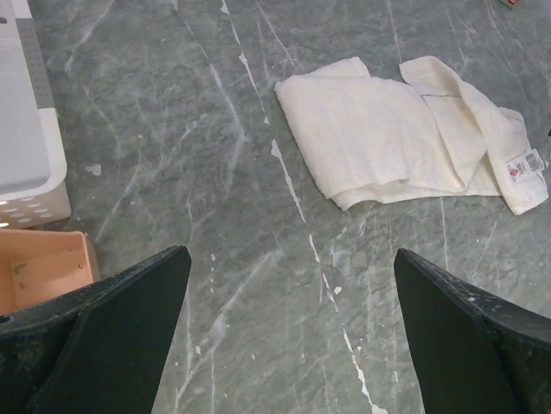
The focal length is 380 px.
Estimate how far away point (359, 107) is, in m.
0.44
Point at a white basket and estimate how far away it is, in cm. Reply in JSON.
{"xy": [3, 160], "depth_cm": 32.0}
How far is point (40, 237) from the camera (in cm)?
26.5
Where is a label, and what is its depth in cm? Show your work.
Location: (525, 165)
Endpoints: (509, 174), (541, 159)
Apparent size = √((541 - 509)² + (174 - 159)²) = 35 px
True size ≈ 4.4 cm
Depth = focal length · true size / apparent size = 380 · 4.4 / 35 = 47.8 cm
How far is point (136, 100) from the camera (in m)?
0.38
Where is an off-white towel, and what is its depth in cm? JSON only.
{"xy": [400, 143], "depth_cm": 44.4}
